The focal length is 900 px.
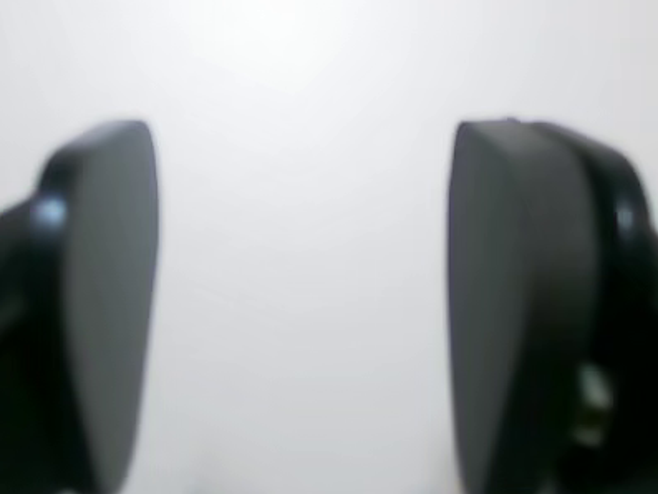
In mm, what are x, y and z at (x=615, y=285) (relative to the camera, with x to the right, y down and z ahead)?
(26, 4, 83)

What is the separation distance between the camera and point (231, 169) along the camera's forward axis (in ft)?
0.647

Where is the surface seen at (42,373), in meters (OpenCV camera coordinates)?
(-0.028, 0.012, 0.086)

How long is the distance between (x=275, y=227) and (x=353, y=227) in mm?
17

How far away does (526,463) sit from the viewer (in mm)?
91

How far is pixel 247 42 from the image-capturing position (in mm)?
205

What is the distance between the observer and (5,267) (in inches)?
3.30

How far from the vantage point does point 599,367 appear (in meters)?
0.086

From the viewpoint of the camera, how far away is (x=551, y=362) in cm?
8.4

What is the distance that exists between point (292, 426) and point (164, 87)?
8.1cm

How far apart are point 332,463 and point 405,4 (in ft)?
0.336

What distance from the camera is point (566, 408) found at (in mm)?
87

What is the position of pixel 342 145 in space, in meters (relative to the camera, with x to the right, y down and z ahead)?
(0.003, -0.022, 0.197)

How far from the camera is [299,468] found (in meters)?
0.180

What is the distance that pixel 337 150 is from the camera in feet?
0.644
